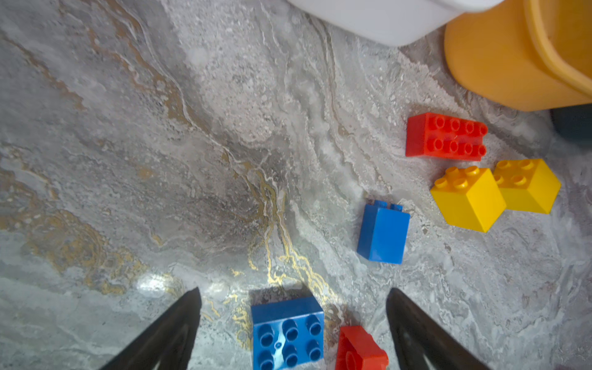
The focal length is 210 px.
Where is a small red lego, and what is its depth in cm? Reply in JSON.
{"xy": [442, 136], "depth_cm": 16.9}
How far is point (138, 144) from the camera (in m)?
0.124
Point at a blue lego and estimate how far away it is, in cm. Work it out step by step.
Location: (288, 322)
Endpoints: (253, 334), (323, 332)
Span in pixels = √((323 - 253)² + (334 - 332)²) = 70 px
Actual span ≈ 4.7 cm
Distance = focal length · actual span / span in pixels = 210 · 4.7 / 70 = 14.1 cm
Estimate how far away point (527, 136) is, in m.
0.226
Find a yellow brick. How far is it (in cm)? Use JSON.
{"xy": [465, 193], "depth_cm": 16.1}
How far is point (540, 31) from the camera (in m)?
0.122
